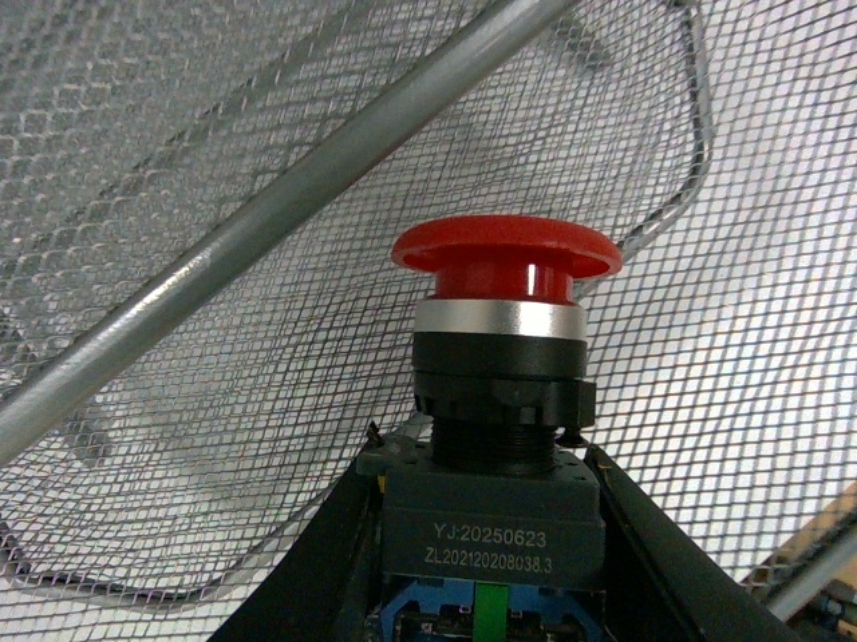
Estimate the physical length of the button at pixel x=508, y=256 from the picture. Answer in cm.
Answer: 3.5
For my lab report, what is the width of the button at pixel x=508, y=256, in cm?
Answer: 1.2
